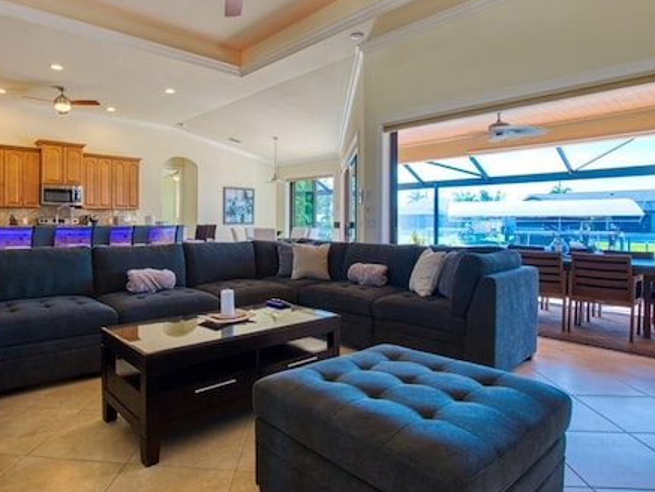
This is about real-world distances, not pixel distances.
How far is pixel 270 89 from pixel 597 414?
18.8ft

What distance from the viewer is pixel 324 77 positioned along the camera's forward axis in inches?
238

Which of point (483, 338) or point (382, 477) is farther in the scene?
point (483, 338)

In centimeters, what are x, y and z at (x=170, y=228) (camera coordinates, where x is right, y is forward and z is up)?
(-276, 692, 30)

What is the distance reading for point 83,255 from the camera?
3.33 metres

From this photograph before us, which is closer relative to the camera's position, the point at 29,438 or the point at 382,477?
the point at 382,477

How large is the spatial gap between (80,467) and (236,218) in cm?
868

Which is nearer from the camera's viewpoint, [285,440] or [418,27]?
[285,440]

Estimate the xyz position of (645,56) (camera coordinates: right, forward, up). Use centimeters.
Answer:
(240, 354, 147)

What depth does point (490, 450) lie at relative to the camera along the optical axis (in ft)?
4.23

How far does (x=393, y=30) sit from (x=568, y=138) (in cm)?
385

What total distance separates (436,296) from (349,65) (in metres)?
3.57

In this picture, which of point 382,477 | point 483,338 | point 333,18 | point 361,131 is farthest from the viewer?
point 361,131

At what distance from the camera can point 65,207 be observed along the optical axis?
7.10 metres

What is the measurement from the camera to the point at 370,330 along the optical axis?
362 centimetres

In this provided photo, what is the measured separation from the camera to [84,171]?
7.17m

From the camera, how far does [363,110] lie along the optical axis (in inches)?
212

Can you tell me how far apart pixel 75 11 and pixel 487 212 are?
734 centimetres

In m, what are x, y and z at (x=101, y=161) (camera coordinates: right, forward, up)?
(-4.38, 7.42, 1.64)

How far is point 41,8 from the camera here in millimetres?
3674

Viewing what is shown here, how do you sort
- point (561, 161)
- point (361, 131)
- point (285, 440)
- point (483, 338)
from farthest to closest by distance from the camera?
1. point (561, 161)
2. point (361, 131)
3. point (483, 338)
4. point (285, 440)

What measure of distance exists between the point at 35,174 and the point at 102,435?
6.34 metres

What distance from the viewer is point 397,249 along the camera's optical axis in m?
4.15
